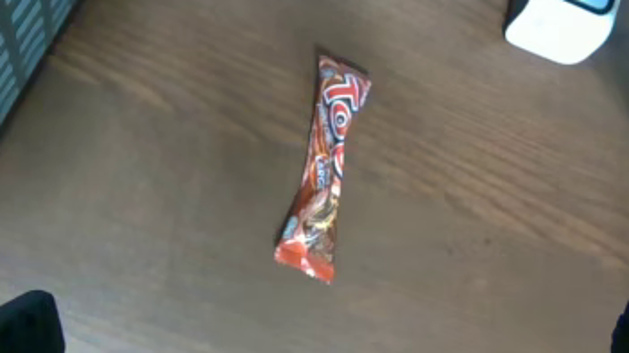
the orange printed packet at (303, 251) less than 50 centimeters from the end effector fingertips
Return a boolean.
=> True
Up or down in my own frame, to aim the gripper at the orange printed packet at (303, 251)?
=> Down
